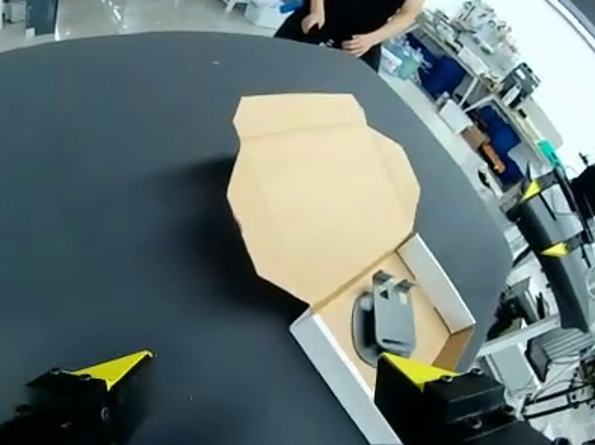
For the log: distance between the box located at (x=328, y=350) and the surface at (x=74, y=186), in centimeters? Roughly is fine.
About 26 centimeters apart.
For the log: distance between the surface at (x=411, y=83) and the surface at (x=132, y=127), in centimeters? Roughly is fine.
About 434 centimeters apart.
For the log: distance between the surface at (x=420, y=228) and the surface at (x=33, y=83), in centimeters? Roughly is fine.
About 56 centimeters apart.
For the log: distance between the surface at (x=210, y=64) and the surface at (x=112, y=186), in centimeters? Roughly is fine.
About 28 centimeters apart.
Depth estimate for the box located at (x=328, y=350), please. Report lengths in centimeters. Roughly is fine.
Roughly 23 centimeters.
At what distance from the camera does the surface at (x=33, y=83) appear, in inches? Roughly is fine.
Roughly 10 inches.
